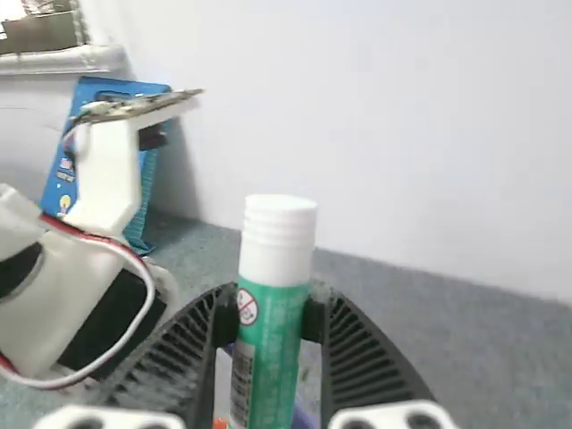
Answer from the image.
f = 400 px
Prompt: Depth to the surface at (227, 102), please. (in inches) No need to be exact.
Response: 21 inches

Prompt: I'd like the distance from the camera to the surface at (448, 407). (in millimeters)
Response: 337 millimeters

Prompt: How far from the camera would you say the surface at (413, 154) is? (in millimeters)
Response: 457 millimeters

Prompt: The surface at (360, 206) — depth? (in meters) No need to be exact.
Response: 0.52 meters

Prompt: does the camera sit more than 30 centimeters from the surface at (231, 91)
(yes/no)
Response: yes

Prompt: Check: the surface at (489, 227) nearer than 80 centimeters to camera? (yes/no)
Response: yes

